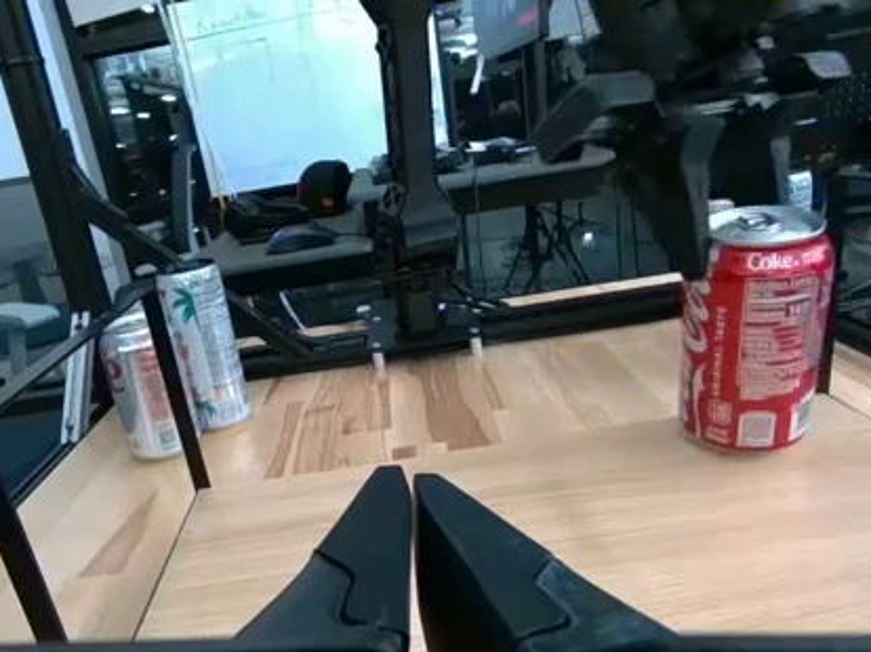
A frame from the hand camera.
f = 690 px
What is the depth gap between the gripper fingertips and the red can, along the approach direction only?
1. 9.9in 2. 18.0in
1. 9.9in
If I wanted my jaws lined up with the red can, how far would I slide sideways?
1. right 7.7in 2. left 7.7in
1. right 7.7in
